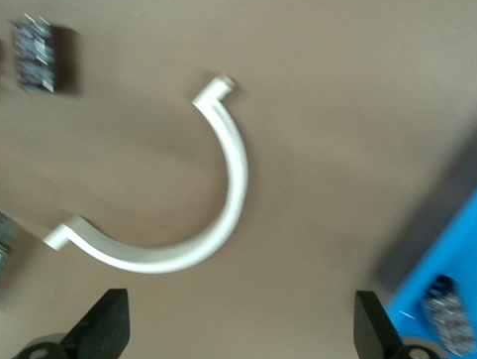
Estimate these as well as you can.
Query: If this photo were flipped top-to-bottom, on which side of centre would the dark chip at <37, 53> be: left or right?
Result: left
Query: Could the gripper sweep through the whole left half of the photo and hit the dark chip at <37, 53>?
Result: yes
